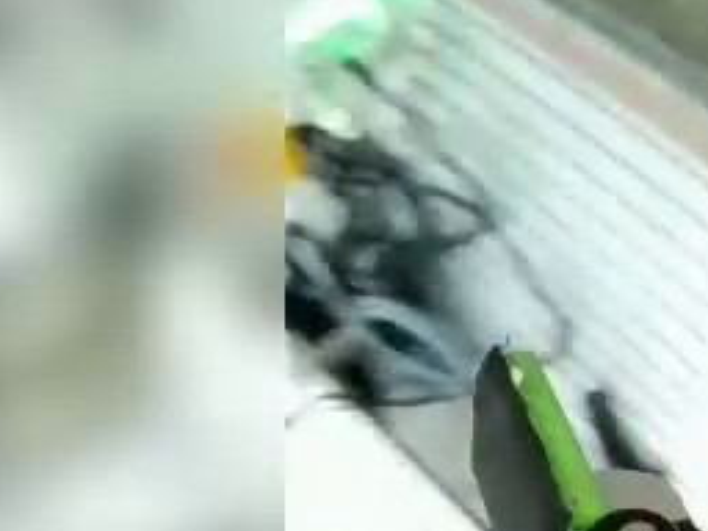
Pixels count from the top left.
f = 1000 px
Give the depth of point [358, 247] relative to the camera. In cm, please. 98.4 cm
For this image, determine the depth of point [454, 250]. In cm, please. 88.1 cm
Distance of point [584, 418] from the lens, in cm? 85.3 cm
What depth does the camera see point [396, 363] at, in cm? 98.3 cm
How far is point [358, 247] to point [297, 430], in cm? 22.7 cm
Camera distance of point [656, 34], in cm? 34.7 cm
